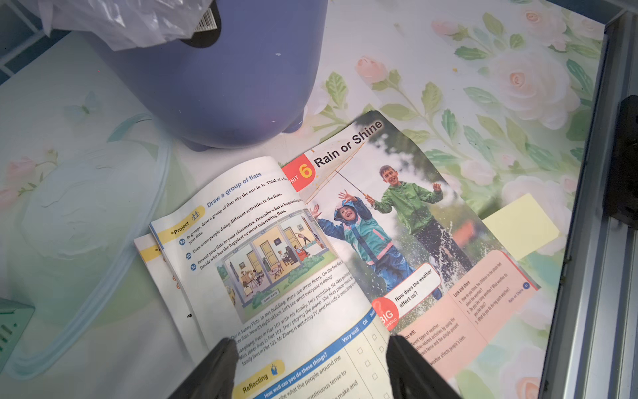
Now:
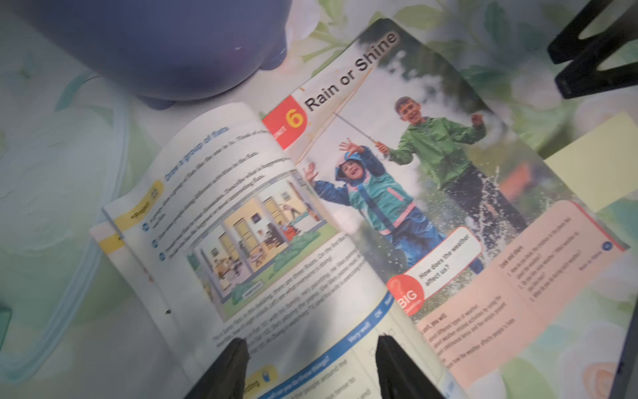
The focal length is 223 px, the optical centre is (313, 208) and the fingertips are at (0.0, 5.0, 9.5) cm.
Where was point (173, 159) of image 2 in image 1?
[216, 192]
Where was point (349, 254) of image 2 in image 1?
[344, 275]
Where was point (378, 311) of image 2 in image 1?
[365, 320]
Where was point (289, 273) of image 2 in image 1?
[300, 285]
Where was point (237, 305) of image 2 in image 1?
[256, 308]
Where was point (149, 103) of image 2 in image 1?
[190, 145]
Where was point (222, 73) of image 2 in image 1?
[257, 135]
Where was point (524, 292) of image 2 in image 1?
[471, 316]
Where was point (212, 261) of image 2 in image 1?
[239, 272]
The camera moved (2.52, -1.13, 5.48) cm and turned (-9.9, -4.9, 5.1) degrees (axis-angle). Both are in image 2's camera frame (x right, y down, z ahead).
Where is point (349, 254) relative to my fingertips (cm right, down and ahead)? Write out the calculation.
Match in image 1: (344, 275)
Lens distortion: small, but non-square pixels can throw off triangulation
Estimated depth ~ 16.8 cm
Right of the camera ~ 2.7 cm
Down from the camera ~ 3.2 cm
Offset = (right, down, depth) - fingertips = (2.7, 3.2, 16.8) - (0.0, 5.0, 9.5) = (2.7, -1.8, 7.3) cm
Is that point where the fingertips would close? no
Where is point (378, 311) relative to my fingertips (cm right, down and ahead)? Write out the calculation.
Match in image 1: (365, 320)
Lens distortion: small, but non-square pixels can throw off triangulation
Estimated depth ~ 15.8 cm
Right of the camera ~ 4.6 cm
Down from the camera ~ 6.9 cm
Offset = (right, down, depth) - fingertips = (4.6, 6.9, 15.8) - (0.0, 5.0, 9.5) = (4.6, 1.9, 6.3) cm
Is that point where the fingertips would close? no
